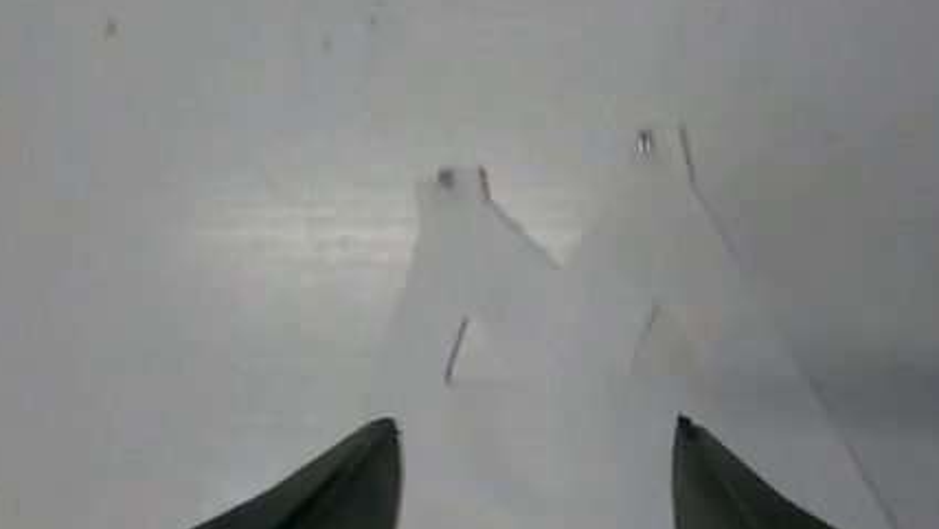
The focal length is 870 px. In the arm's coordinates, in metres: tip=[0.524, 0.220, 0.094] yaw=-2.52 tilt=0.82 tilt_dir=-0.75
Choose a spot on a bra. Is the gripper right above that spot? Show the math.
Bra: at (569, 284)
Going straight down, the gripper lands at: (608, 384)
Offset right in the image ~ -0.010 m
Offset up in the image ~ 0.026 m
Image right, in the arm's axes = (cos(yaw), sin(yaw)) = (cos(-2.52), sin(-2.52)) = (-0.813, -0.582)
Image up, in the arm's axes = (-sin(yaw), cos(yaw)) = (0.582, -0.813)
Move = offset right * image right + offset up * image up = -0.010 * (-0.813, -0.582) + 0.026 * (0.582, -0.813) = (0.023, -0.015) m
Target = tip + move = (0.524, 0.220) + (0.023, -0.015) = (0.547, 0.205) m
Distance to move = sqrt(0.023**2 + (-0.015)**2) = 0.027 m
Lined up (within 0.02 m)? 0.027 >= 0.02, so no
